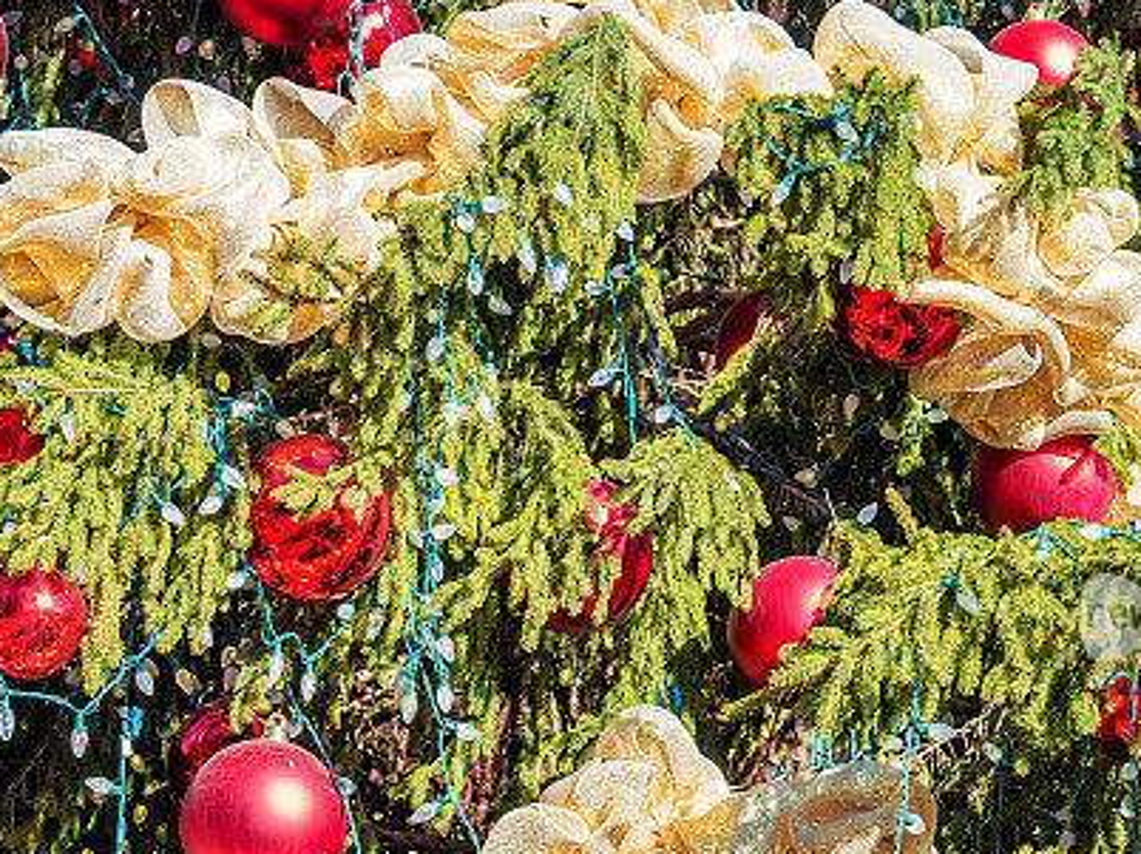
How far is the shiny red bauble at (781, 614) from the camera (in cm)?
220.5
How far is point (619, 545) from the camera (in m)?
2.168
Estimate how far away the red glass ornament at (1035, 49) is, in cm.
246.7
